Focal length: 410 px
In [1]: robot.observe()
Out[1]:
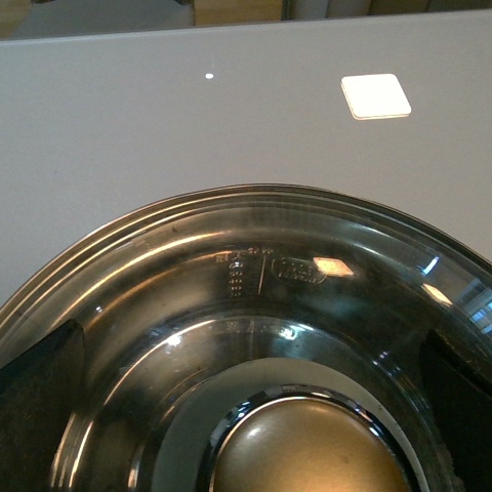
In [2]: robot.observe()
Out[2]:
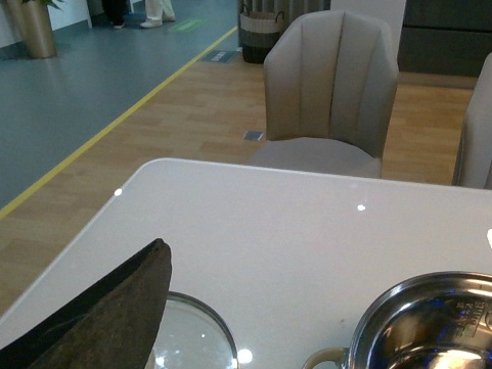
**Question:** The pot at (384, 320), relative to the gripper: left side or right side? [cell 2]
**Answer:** Right.

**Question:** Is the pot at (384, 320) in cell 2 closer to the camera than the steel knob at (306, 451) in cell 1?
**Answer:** No.

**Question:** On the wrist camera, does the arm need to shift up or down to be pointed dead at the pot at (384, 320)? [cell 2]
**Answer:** Down.

